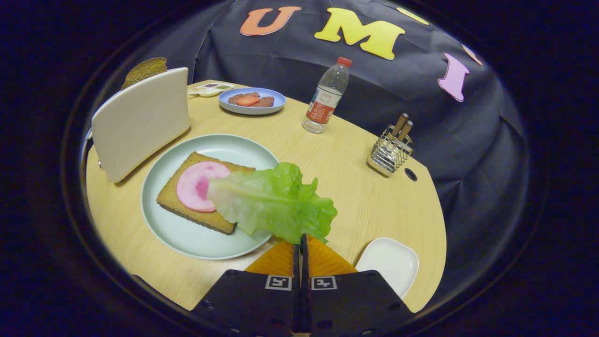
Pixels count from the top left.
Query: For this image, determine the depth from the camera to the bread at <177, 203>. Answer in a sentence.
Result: The bread at <177, 203> is at a depth of 0.117m.
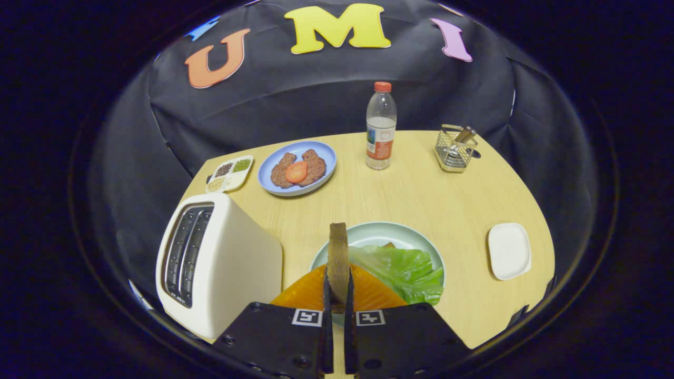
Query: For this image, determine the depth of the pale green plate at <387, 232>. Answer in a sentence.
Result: The pale green plate at <387, 232> is at a depth of 0.267m.
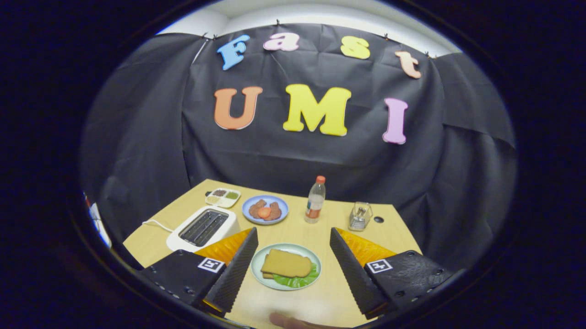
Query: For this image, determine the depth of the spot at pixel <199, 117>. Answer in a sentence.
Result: The spot at pixel <199, 117> is at a depth of 0.750m.
